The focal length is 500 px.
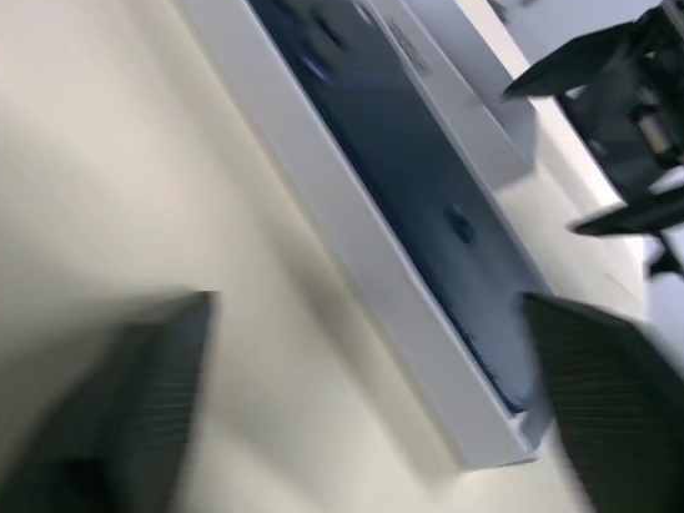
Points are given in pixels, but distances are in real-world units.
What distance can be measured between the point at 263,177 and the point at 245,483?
3.05 inches

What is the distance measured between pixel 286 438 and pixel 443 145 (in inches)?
5.54

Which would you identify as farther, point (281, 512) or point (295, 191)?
point (295, 191)

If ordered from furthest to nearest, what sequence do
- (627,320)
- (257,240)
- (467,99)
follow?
1. (467,99)
2. (257,240)
3. (627,320)

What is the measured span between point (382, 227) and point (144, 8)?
9.1cm

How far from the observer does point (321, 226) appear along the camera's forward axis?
142mm

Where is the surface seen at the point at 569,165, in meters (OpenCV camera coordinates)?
(0.214, -0.086, 0.467)

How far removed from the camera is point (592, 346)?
7.9cm

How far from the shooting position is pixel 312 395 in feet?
0.382

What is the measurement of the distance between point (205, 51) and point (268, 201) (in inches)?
1.99

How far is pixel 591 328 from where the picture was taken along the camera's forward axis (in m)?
0.080

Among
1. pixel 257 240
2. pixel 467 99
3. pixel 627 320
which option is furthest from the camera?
pixel 467 99

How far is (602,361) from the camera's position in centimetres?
7.6

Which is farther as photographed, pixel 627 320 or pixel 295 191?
pixel 295 191

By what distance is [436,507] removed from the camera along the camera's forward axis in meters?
0.130

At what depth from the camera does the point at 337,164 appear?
135 mm

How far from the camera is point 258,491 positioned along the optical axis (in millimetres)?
97

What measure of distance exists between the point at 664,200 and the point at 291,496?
0.638 ft

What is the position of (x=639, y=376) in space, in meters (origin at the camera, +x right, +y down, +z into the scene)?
(0.041, 0.017, 0.068)

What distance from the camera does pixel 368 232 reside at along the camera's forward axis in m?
0.139

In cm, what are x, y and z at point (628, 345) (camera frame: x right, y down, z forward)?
(4.2, 1.3, 7.3)

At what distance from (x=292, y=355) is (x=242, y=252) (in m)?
0.028
